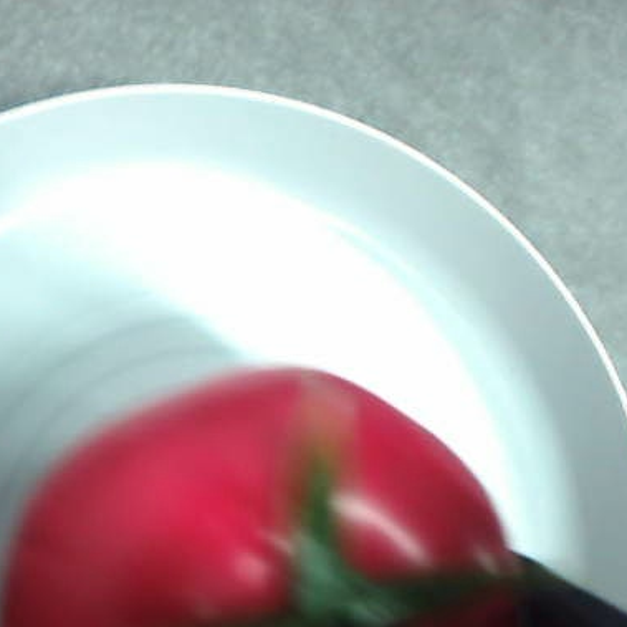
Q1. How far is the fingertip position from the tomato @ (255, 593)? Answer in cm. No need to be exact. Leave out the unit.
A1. 4

